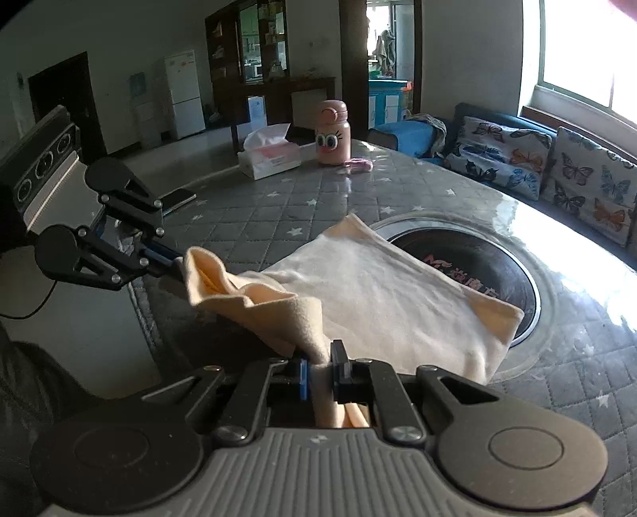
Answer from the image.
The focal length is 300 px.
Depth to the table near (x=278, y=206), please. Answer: 52.2 cm
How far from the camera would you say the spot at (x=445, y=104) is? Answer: 177.3 cm
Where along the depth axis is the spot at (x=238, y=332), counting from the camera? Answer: 30.7 cm
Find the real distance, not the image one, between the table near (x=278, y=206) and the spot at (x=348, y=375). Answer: 46.0 cm
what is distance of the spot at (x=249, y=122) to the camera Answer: 392.4 cm
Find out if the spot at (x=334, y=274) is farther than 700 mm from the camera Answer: no
